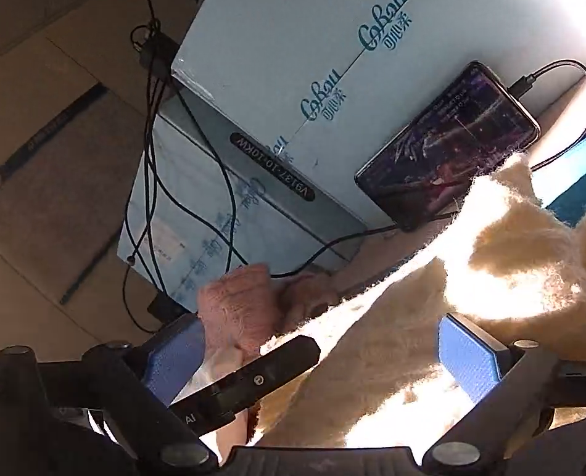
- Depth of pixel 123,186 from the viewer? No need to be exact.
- ~95 inches.
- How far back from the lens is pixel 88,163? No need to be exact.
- ~94 inches.
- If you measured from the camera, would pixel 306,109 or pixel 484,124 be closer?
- Pixel 484,124.
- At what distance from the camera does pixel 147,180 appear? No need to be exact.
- ~23 inches.
